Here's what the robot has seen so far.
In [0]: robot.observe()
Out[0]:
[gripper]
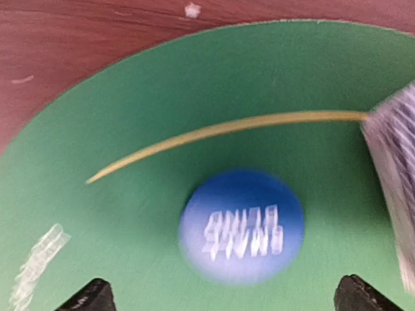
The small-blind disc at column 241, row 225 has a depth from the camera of 10.9 centimetres.
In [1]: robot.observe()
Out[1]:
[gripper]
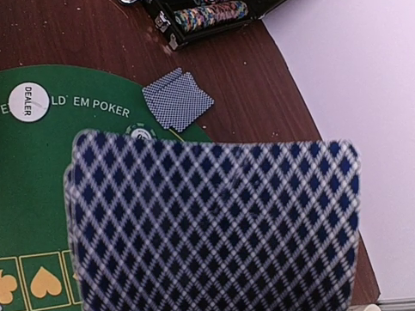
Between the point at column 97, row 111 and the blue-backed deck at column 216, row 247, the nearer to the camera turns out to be the blue-backed deck at column 216, row 247.
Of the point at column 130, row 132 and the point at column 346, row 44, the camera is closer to the point at column 130, row 132.
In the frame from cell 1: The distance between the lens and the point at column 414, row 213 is 48.3 centimetres.
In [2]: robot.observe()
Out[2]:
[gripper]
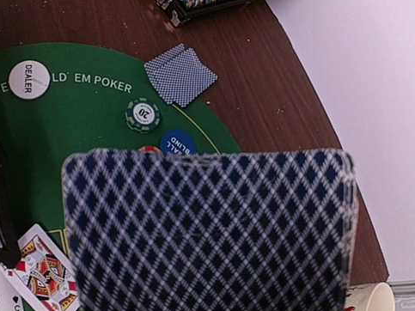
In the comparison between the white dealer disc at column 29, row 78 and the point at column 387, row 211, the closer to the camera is the white dealer disc at column 29, row 78.
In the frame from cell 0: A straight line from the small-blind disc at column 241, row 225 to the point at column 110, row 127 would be 6.2 centimetres long.
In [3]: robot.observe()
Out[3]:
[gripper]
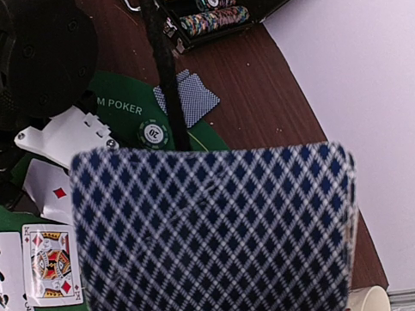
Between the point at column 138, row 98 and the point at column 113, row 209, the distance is 35.8 centimetres.
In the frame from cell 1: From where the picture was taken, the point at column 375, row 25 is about 44.5 centimetres away.
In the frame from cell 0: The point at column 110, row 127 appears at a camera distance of 10.6 centimetres.
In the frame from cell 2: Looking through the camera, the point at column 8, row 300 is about 20.2 centimetres away.
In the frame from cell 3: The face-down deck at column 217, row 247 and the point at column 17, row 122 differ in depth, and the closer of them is the face-down deck at column 217, row 247.
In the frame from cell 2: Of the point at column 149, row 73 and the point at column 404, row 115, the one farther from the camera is the point at column 404, row 115.
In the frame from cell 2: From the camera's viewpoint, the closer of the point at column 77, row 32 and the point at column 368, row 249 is the point at column 77, row 32.
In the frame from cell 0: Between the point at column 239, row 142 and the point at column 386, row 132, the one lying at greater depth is the point at column 239, row 142.
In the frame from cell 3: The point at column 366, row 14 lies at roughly 47.1 centimetres from the camera.
